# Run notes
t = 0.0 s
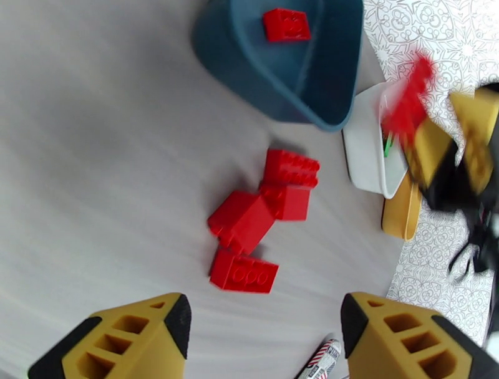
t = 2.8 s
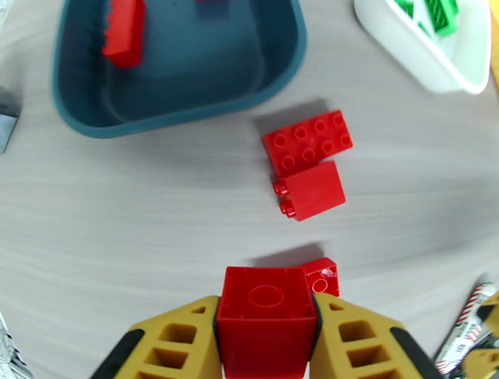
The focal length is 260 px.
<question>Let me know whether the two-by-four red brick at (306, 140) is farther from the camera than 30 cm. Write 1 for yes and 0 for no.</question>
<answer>0</answer>
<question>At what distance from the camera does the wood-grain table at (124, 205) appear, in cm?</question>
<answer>About 18.4 cm.</answer>
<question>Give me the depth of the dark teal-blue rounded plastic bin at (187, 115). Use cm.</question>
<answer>12.6 cm from the camera.</answer>
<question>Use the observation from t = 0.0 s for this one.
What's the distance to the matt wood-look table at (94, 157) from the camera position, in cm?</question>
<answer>That's 14.1 cm.</answer>
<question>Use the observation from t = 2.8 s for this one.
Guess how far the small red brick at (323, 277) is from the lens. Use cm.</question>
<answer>Close to 19.1 cm.</answer>
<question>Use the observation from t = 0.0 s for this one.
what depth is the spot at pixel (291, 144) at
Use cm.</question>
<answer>Approximately 28.2 cm.</answer>
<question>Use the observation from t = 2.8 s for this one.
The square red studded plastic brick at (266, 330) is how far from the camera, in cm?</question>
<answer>I'd say 6.9 cm.</answer>
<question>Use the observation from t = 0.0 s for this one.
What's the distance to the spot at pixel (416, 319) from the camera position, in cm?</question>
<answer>It's 6.1 cm away.</answer>
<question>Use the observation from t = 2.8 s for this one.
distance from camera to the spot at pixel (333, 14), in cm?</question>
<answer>Depth: 20.4 cm.</answer>
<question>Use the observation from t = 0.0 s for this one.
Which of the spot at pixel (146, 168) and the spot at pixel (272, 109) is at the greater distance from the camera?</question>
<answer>Farther: the spot at pixel (272, 109)</answer>
